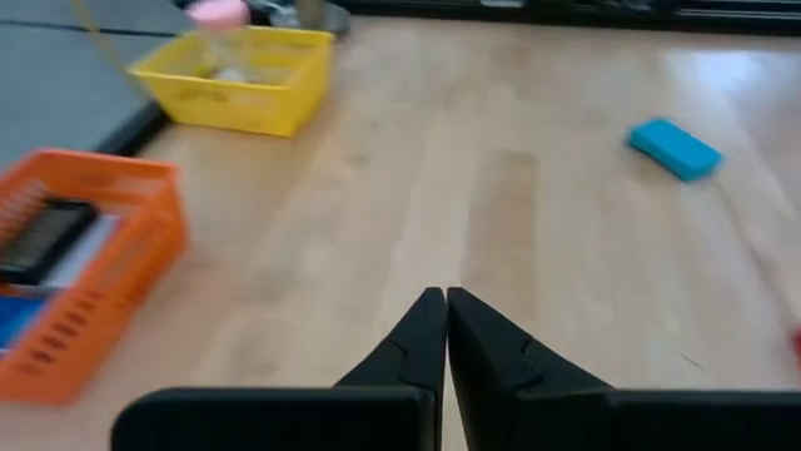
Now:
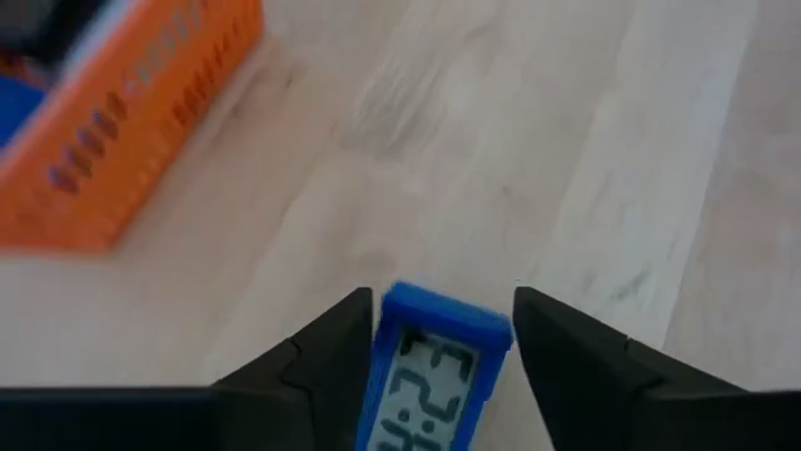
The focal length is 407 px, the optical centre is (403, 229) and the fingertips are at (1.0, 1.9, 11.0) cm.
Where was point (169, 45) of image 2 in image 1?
[126, 260]
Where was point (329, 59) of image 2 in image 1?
[232, 250]
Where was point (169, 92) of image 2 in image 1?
[123, 288]
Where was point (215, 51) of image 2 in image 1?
[154, 259]
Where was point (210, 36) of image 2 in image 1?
[151, 252]
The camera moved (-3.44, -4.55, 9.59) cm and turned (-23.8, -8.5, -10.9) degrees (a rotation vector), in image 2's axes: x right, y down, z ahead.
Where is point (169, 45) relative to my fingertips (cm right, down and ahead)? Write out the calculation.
Match in image 1: (126, 260)
Lens distortion: small, but the parallax is too slight for a reliable depth
Estimated depth ≈ 13.9 cm
Right of the camera ≈ -8.1 cm
Down from the camera ≈ -6.4 cm
From the fingertips = (right, down, depth) - fingertips = (-8.1, -6.4, 13.9) - (1.0, 1.9, 11.0) = (-9.1, -8.3, 2.9) cm
Between the fingers? no
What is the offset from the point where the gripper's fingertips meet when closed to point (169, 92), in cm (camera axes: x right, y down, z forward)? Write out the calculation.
Match in image 1: (123, 288)
Lens distortion: small, but the parallax is too slight for a reliable depth
Estimated depth ≈ 14.8 cm
Right of the camera = (x - centre x) · depth / focal length = (169 - 403) · 14.8 / 407 = -8.5 cm
Down from the camera = (y - centre y) · depth / focal length = (92 - 229) · 14.8 / 407 = -5.0 cm
From the fingertips = (right, down, depth) - fingertips = (-8.5, -5.0, 14.8) - (1.0, 1.9, 11.0) = (-9.5, -6.9, 3.8) cm
Between the fingers? no
